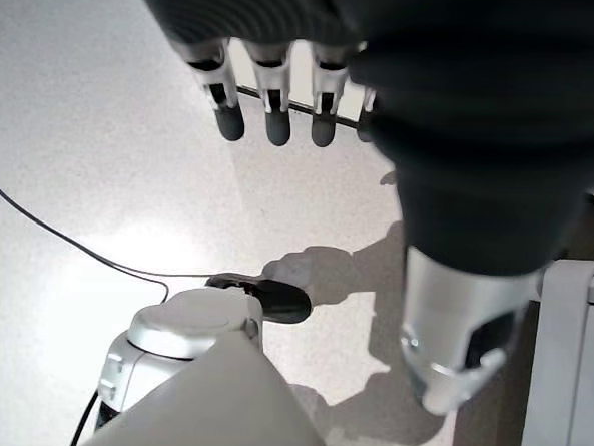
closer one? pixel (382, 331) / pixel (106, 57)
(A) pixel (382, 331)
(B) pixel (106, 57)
(A)
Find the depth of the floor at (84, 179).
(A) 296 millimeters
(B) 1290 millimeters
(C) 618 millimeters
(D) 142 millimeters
(C)
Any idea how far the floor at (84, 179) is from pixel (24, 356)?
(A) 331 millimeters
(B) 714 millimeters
(A)
